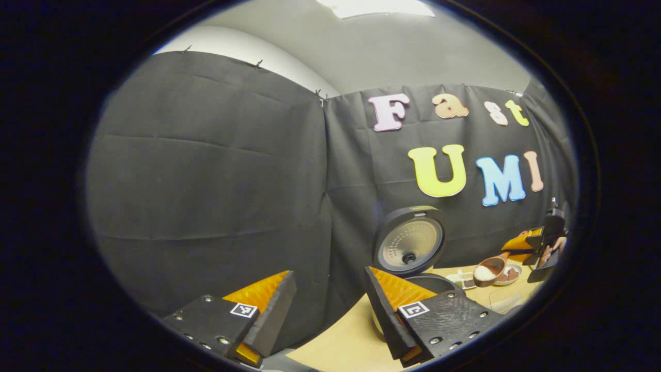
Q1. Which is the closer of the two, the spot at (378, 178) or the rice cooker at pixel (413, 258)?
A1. It's the rice cooker at pixel (413, 258).

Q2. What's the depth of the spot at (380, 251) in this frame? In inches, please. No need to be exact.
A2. Looks like 17 inches.

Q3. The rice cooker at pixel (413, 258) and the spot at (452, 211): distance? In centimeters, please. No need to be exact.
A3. Around 54 centimeters, point to point.

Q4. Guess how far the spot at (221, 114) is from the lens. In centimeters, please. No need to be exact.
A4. About 55 centimeters from the camera.

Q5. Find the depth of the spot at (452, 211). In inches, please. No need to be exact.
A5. Approximately 29 inches.

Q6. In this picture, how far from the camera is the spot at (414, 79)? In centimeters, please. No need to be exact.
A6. Around 204 centimeters.

